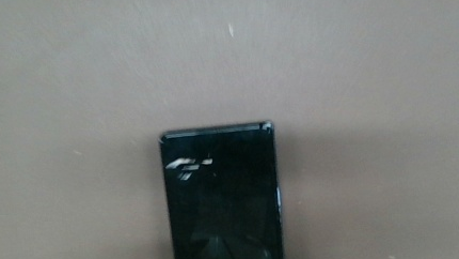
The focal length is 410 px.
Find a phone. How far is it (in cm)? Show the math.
Position in the image: (219, 169)
Edge pixels: (173, 247), (282, 237)
Apparent size = √((282 − 173)² + (247 − 237)²) = 109 px
Actual size ≈ 6.9 cm
Depth = focal length × actual size ÷ apparent size = 410 × 6.9 ÷ 109 = 26.0 cm
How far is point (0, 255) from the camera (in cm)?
27.3
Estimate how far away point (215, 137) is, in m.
0.250
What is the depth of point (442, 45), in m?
0.249
